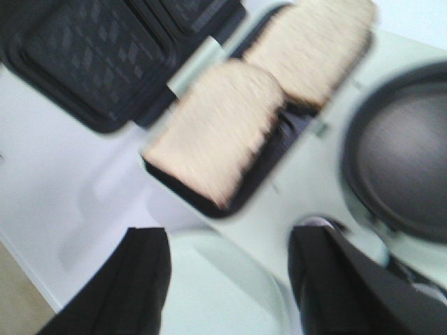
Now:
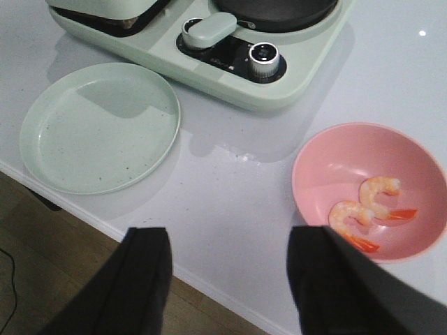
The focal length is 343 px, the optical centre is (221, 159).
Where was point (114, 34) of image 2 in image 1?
[207, 215]
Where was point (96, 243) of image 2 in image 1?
hidden
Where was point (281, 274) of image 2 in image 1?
out of view
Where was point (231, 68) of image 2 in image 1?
hidden
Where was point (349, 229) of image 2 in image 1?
out of view
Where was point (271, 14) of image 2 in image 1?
[443, 223]
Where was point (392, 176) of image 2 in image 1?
out of view
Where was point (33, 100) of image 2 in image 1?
hidden
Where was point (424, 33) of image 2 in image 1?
out of view
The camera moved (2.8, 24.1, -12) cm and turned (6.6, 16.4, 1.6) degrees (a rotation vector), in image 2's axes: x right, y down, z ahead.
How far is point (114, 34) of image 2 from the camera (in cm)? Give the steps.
Match in image 1: (207, 215)
Lens distortion: small
Without the rotation = (207, 215) rotated by (-6.6, -16.4, -1.6) degrees = (105, 263)
Parallax in y = 263 − 34 = 229 px
Pixels from centre = 263 − 159 = 104 px
Depth = (focal length × move down − pixels from centre × move ahead) / parallax = (343 × 24.1 − 104 × (-12)) / 229 = (8266.3 − (-1248)) / 229 = 9514.3 / 229 = 41.5 cm
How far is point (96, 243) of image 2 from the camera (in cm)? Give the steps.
Match in image 1: hidden, so can't triangulate
Estimated depth ≈ 114.9 cm
